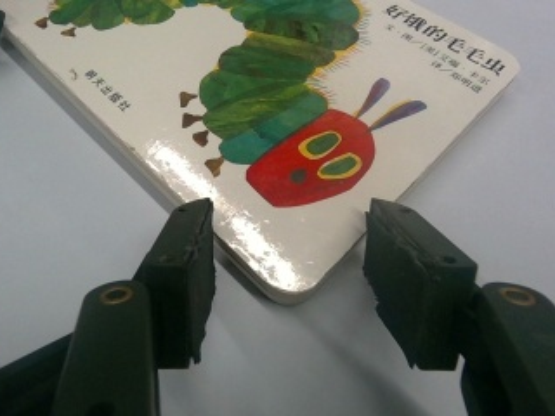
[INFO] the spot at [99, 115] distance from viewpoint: 12.4 centimetres
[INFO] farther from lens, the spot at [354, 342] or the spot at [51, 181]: The spot at [51, 181]
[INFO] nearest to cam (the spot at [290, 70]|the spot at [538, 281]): The spot at [538, 281]
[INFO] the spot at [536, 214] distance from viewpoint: 12.3 centimetres
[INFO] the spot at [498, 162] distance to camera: 13.3 centimetres
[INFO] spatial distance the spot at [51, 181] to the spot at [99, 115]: 2.9 centimetres
